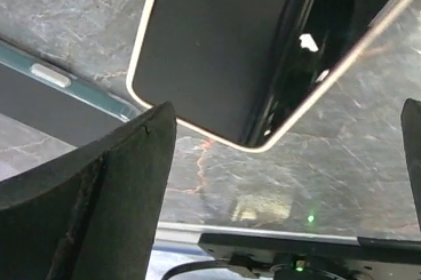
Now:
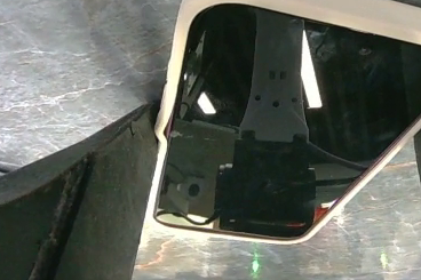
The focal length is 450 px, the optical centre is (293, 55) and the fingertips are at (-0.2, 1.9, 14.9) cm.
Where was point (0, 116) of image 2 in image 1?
[30, 1]
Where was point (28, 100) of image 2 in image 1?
out of view
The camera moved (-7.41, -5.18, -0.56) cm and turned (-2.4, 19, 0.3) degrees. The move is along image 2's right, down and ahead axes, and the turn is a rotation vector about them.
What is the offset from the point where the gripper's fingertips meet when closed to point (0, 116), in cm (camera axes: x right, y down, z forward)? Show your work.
Match in image 1: (30, 1)
Lens distortion: small
With the camera's turn undone = (30, 1) rotated by (2.4, -19, -0.3) degrees = (-234, -37)
Parallax in x = -234 - 0 = -234 px
Pixels from centre = -234 - 293 = -527 px
Depth = (focal length × move right - pixels from centre × move ahead) / parallax = (450 × (-7.41) - (-527) × (-0.56)) / (-234) = (-3334.5 - 295.12) / (-234) = -3629.62 / (-234) = 15.5 cm
Right of the camera = (x - centre x) × depth / focal length = (0 - 293) × 15.5 / 450 = -10.1 cm
Down from the camera = (y - centre y) × depth / focal length = (116 - 55) × 15.5 / 450 = 2.1 cm
Offset = (right, down, depth) - fingertips = (-10.1, 2.1, 15.5) - (-0.2, 1.9, 14.9) = (-9.9, 0.2, 0.6) cm
Would the fingertips close on that exact spot? no
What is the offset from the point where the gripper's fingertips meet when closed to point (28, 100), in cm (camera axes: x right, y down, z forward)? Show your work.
Match in image 1: out of view, so can't triangulate
Depth by eye ≈ 14.7 cm
Right of the camera = (x - centre x) × depth / focal length = (28 - 293) × 14.7 / 450 = -8.7 cm
Down from the camera = (y - centre y) × depth / focal length = (100 - 55) × 14.7 / 450 = 1.5 cm
Offset = (right, down, depth) - fingertips = (-8.7, 1.5, 14.7) - (-0.2, 1.9, 14.9) = (-8.5, -0.4, -0.2) cm
Would the fingertips close on that exact spot? no
